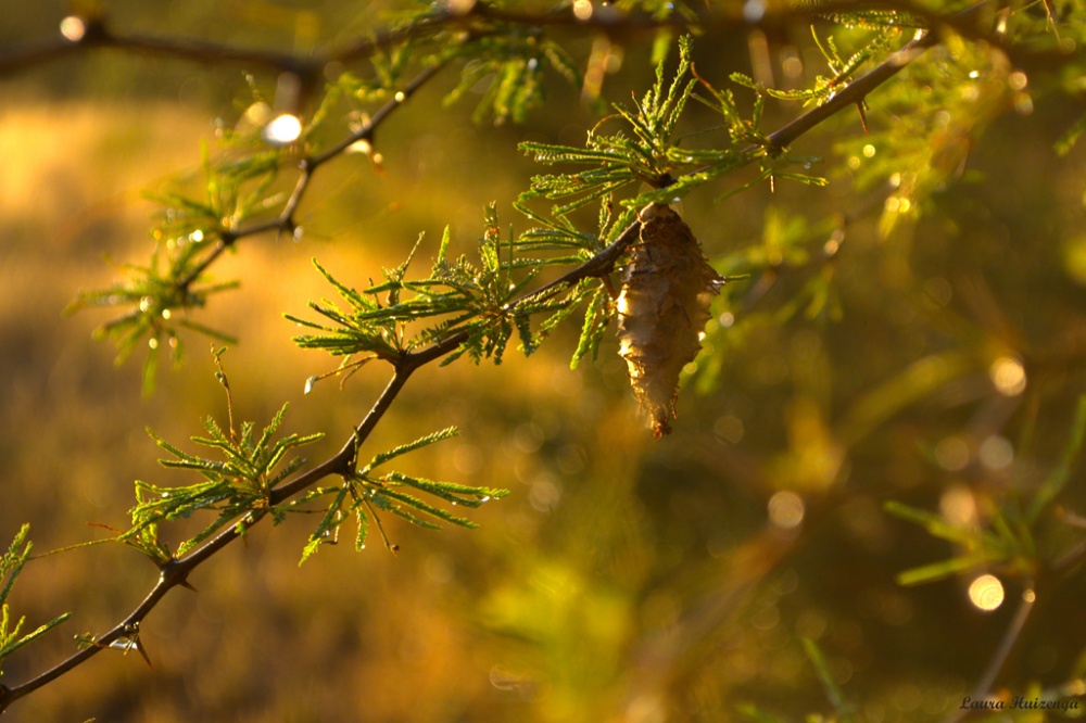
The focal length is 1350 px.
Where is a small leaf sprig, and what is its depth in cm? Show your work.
Position in the image: (390, 499)
Edges: (288, 508), (507, 491)
Size in the image = √((507 - 288)² + (508 - 491)²) = 220 px
True size ≈ 3.9 cm
Depth = focal length · true size / size in the image = 1350 · 3.9 / 220 = 23.9 cm
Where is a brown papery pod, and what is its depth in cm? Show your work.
Position in the image: (664, 311)
Edges: (655, 436), (670, 208)
Size in the image = √((670 - 655)² + (436 - 208)²) = 228 px
True size ≈ 4.0 cm
Depth = focal length · true size / size in the image = 1350 · 4.0 / 228 = 23.7 cm
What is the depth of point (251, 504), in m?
0.240
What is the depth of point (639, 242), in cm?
23.8
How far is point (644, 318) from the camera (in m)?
0.234
